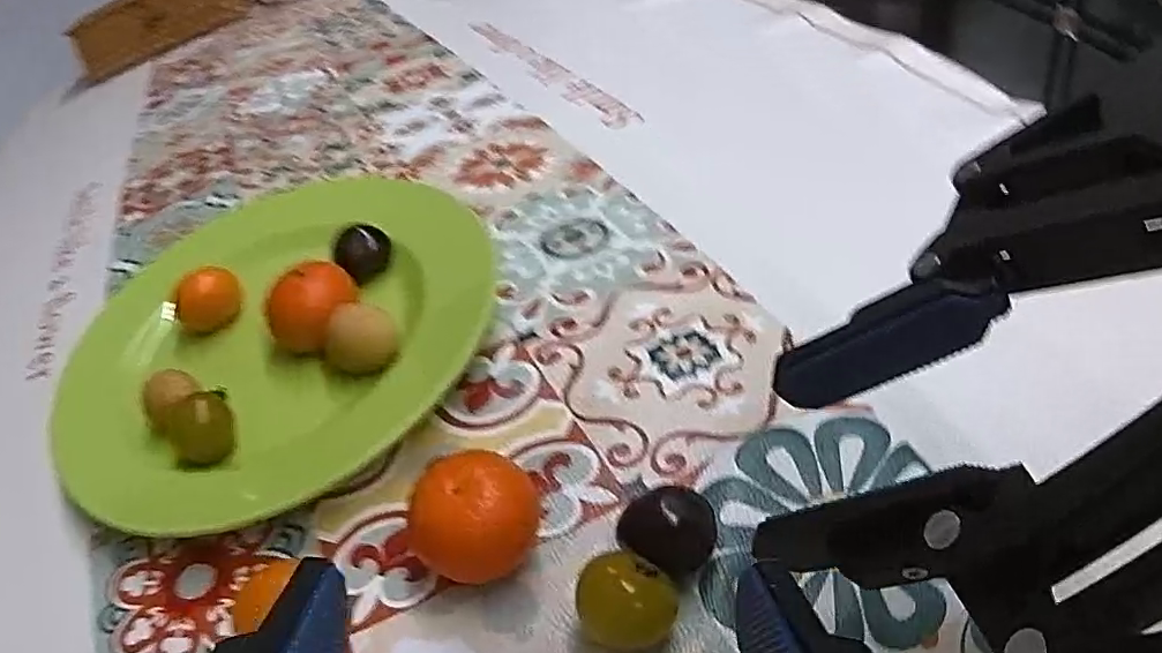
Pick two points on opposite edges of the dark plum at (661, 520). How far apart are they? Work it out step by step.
Actual size ≈ 2.8 cm
Opposite edges: (630, 501), (712, 553)
Apparent size = √((712 − 630)² + (553 − 501)²) = 97 px
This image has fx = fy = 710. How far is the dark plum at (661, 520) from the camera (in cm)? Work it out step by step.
Distance from the camera = focal length × actual size / apparent size = 710 × 2.8 / 97 = 20.5 cm
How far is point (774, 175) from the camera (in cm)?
34.1
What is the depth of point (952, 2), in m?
1.134
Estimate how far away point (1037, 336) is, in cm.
24.2
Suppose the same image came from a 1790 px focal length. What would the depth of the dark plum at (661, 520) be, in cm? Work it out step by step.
Distance from the camera = focal length × actual size / apparent size = 1790 × 2.8 / 97 = 51.7 cm
